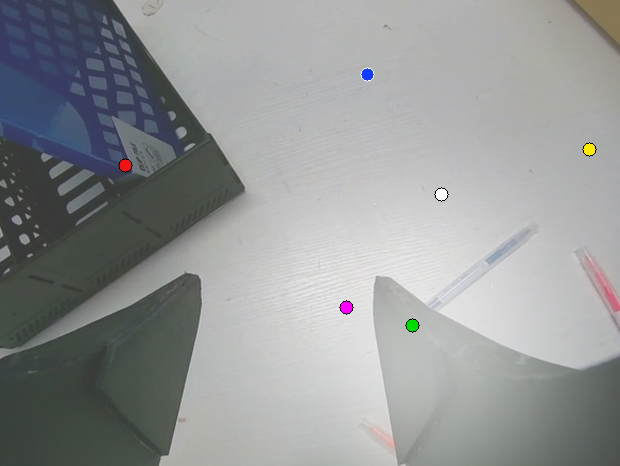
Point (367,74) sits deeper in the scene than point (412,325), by 309 millimeters.
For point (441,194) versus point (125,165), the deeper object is point (441,194).
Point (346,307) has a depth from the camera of 340 millimeters.
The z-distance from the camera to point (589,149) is 356 millimeters.
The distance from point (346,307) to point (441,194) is 127 millimeters.
